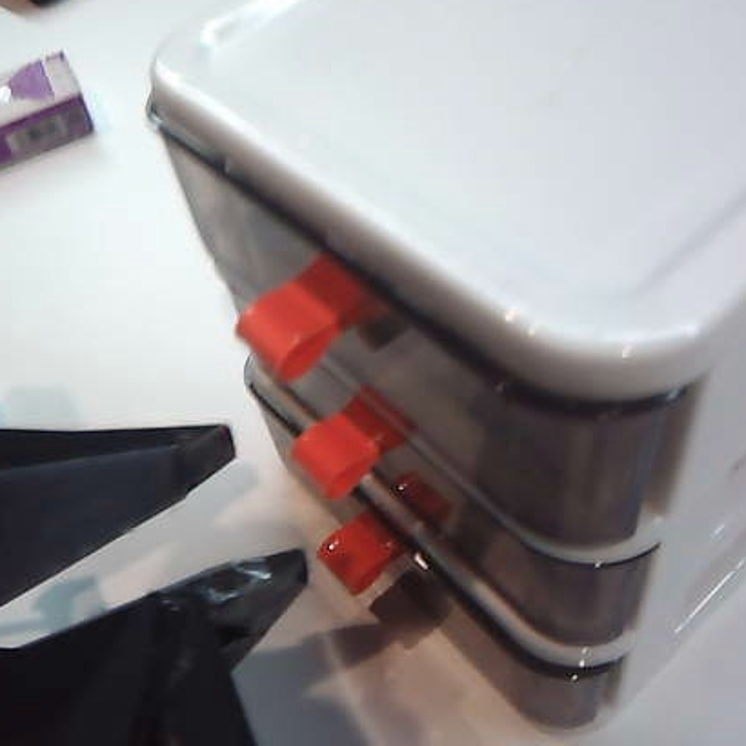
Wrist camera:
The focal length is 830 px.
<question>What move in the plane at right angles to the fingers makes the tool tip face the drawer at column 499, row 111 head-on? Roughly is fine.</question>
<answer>Right by 51 mm, up by 34 mm</answer>
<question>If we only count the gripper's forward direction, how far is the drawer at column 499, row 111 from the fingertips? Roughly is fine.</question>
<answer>82 mm</answer>
